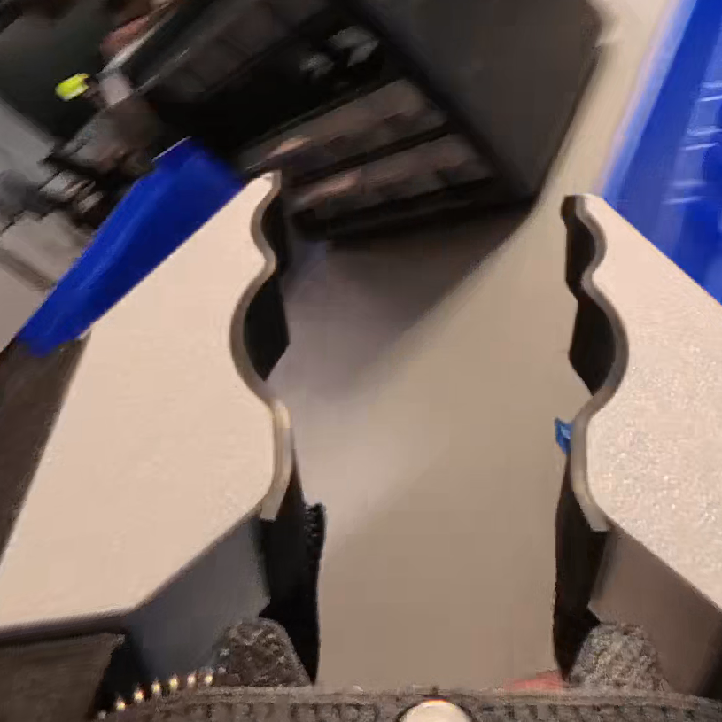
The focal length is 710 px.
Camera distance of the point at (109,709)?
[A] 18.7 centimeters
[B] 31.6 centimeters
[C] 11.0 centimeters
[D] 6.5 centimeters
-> D
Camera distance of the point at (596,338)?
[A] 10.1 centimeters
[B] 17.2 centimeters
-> A
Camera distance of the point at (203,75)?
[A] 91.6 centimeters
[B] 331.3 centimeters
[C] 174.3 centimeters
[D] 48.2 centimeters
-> D
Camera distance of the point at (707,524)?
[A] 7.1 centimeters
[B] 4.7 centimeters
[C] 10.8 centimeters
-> A
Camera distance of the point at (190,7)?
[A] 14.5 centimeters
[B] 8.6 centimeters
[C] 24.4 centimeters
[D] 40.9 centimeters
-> D
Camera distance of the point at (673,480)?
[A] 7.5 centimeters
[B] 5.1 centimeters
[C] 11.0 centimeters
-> A
